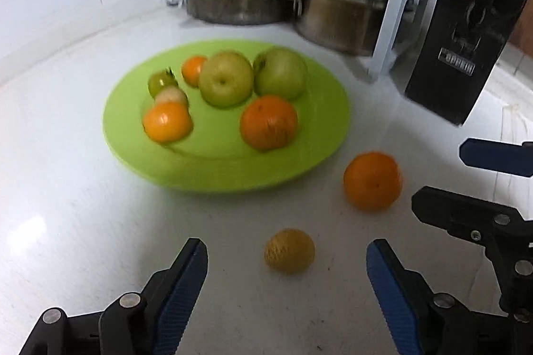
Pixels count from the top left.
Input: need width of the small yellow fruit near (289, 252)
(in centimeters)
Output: Roughly 2.9 centimeters.
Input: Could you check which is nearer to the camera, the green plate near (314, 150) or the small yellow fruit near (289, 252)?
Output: The small yellow fruit.
